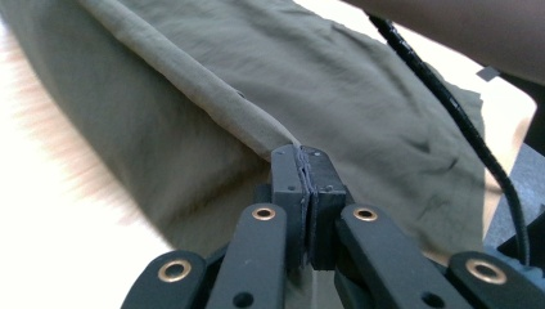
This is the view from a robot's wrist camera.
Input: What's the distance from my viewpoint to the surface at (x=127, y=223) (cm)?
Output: ~19.3 centimetres
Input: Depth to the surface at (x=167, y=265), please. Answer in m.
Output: ~0.059 metres
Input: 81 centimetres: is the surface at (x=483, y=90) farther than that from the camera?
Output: No
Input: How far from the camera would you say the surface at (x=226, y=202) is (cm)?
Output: ~19.9 centimetres
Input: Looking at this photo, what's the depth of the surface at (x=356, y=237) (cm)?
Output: ~6.5 centimetres
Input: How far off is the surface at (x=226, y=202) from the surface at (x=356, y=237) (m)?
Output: ~0.145 metres
